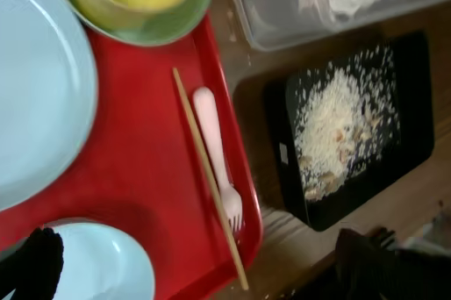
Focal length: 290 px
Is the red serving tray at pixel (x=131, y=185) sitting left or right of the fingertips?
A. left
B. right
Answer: A.
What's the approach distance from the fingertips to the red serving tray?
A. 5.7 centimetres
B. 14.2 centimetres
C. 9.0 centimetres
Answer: B.
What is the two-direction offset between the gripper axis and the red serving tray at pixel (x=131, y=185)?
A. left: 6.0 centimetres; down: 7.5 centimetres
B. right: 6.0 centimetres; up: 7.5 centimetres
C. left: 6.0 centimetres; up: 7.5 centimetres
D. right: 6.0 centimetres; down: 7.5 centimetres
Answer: A.
